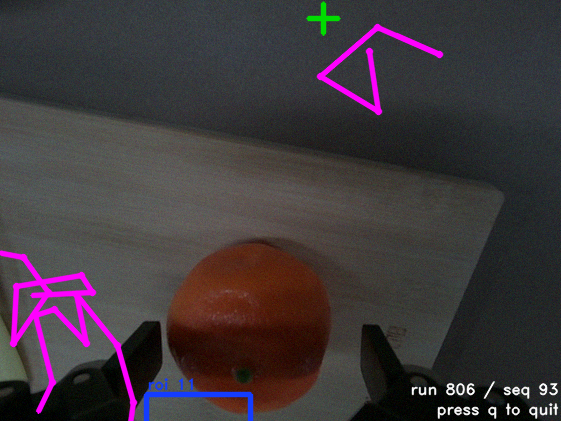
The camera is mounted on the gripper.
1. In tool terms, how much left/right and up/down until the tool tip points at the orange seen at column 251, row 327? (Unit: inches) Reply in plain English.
0.1 inches left and 0.8 inches up should do it.
